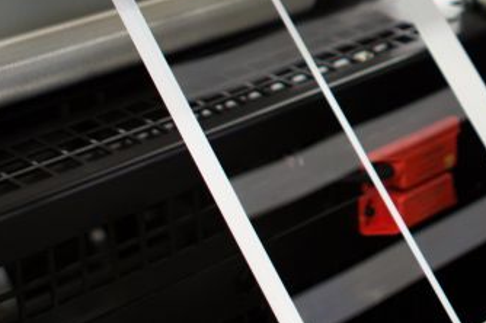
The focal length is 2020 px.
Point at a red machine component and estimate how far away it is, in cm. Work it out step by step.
Pixel: (412, 178)
Opposite edges: (365, 234), (461, 120)
Span in the image = √((461 - 365)² + (234 - 120)²) = 149 px
Actual span ≈ 13.6 cm
Depth = focal length · actual span / span in the image = 2020 · 13.6 / 149 = 184.4 cm
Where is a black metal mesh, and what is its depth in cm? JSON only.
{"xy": [133, 128], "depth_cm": 168.8}
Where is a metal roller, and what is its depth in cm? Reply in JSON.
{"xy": [106, 41], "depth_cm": 168.6}
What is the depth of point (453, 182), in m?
1.886
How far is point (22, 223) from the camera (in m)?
1.561
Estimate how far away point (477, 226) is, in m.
1.886
